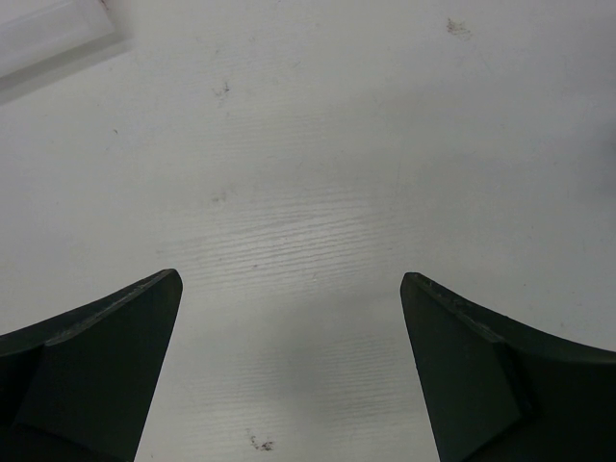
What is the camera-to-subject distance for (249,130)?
298 mm

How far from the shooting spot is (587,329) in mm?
272

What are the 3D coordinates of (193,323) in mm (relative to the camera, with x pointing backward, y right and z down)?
(-282, -82, 65)

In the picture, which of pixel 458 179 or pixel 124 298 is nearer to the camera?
pixel 124 298

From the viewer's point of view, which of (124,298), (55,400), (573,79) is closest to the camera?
(55,400)

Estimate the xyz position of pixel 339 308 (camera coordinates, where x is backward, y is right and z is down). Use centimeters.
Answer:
(-28.0, 2.6, 5.3)

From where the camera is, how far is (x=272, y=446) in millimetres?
270

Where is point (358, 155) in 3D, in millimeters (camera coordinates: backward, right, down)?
(-293, 42, -63)

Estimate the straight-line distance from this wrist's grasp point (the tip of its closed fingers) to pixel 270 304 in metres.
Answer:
0.14

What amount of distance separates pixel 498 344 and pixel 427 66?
279 millimetres

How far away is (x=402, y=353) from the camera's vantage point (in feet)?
0.90

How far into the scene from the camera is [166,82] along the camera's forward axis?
1.000ft

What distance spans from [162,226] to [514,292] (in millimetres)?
271

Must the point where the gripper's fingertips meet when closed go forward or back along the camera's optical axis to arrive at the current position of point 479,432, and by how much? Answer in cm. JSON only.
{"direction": "back", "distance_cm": 6.5}

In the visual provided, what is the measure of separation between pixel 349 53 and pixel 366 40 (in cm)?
1.7

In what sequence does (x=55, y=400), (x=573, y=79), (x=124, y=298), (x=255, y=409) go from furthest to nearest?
(x=573, y=79) > (x=255, y=409) > (x=124, y=298) > (x=55, y=400)

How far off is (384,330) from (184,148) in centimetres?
20.9

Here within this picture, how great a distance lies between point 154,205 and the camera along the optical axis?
0.29 m

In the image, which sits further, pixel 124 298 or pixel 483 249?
pixel 483 249

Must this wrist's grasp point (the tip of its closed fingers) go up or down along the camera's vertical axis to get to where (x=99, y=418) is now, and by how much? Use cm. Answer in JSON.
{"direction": "down", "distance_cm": 2.8}

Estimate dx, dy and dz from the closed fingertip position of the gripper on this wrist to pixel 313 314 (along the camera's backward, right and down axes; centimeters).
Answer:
(-13.0, 1.2, 4.1)

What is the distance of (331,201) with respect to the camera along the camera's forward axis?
289 mm

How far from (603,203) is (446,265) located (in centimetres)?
13.0

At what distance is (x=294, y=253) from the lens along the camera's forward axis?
0.28 meters

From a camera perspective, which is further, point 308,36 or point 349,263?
point 308,36

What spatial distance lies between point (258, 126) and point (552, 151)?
0.23 meters

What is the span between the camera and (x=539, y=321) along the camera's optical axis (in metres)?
0.27
